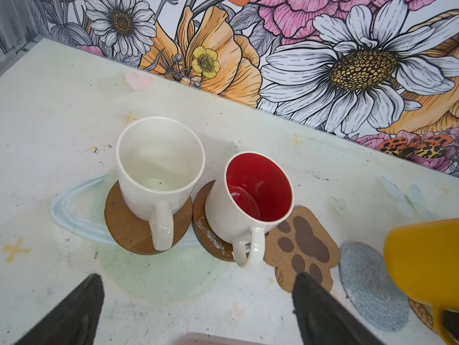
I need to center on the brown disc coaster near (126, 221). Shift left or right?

left

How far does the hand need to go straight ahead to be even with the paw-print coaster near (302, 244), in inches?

about 7 in

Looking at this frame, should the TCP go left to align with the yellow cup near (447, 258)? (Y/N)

N

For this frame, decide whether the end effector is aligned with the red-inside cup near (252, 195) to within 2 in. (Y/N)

N

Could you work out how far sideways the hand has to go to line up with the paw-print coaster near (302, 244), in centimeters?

right 15 cm

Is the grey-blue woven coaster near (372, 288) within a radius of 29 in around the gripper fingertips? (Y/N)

Y

